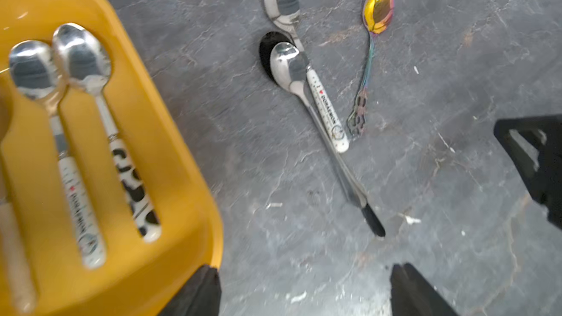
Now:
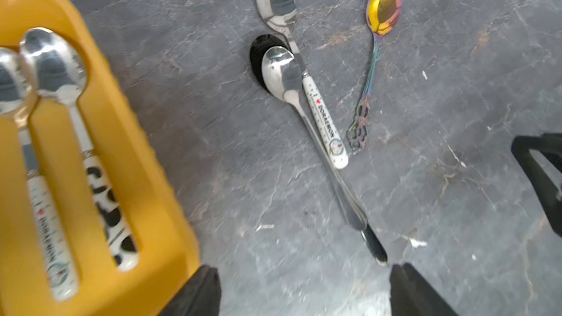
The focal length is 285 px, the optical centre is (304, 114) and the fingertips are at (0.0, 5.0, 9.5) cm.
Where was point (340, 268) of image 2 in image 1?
[342, 242]
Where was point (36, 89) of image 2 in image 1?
[67, 78]
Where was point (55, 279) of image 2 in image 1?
[85, 249]
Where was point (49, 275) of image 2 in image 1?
[80, 245]
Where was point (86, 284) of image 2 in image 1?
[114, 254]
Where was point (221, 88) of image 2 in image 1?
[233, 80]
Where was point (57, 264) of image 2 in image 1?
[88, 235]
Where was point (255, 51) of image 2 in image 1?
[264, 47]
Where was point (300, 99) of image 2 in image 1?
[305, 90]
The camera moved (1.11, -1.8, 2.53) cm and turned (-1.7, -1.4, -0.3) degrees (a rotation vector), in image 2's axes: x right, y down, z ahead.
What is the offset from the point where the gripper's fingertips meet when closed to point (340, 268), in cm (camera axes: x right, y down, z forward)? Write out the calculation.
Same point in image 1: (342, 242)
Lens distortion: small
Without the rotation = (342, 242) rotated by (1.7, 1.4, 0.3) degrees = (348, 233)
Parallax in y = 233 - 268 = -35 px
Pixels from centre = 233 - 114 = 119 px
Depth = (focal length * move down - pixels from centre * move ahead) / parallax = (285 * (-1.8) - 119 * 2.53) / (-35) = (-513 - 301.07) / (-35) = -814.07 / (-35) = 23.3 cm
Right of the camera ≈ 3.0 cm
Down from the camera ≈ 11.8 cm
Offset = (right, down, depth) - fingertips = (3.0, 11.8, 23.3) - (0.0, 5.0, 9.5) = (3.0, 6.8, 13.8) cm
Between the fingers? no
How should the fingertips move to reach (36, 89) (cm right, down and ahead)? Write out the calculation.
Same point in image 1: (67, 78)
Lens distortion: small
Without the rotation = (67, 78) rotated by (1.7, 1.4, 0.3) degrees = (78, 69)
Parallax in x = 78 - 36 = 42 px
Pixels from centre = 78 - 304 = -226 px
Depth = (focal length * move right - pixels from centre * move ahead) / parallax = (285 * 1.11 - (-226) * 2.53) / 42 = (316.35 - (-571.78)) / 42 = 888.13 / 42 = 21.1 cm
Right of the camera ≈ -19.9 cm
Down from the camera ≈ -1.7 cm
Offset = (right, down, depth) - fingertips = (-19.9, -1.7, 21.1) - (0.0, 5.0, 9.5) = (-19.9, -6.7, 11.6) cm
Between the fingers? no
